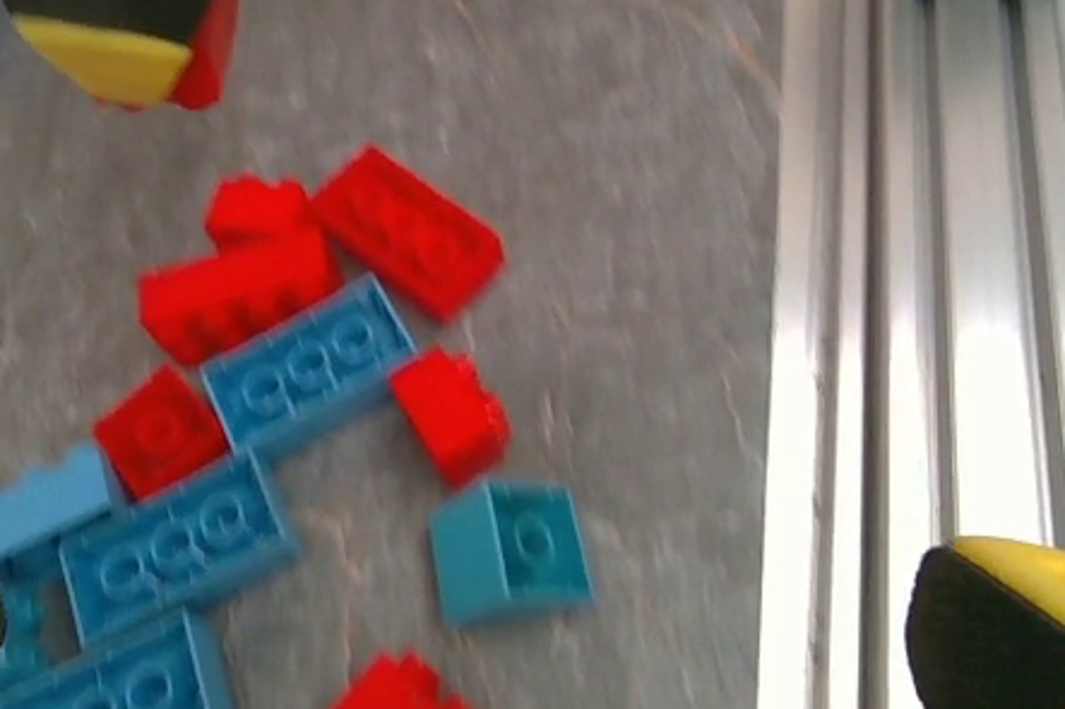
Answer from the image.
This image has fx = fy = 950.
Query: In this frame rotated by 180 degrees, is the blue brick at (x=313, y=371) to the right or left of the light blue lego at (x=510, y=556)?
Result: right
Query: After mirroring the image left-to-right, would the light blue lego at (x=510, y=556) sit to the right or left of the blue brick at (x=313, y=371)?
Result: left
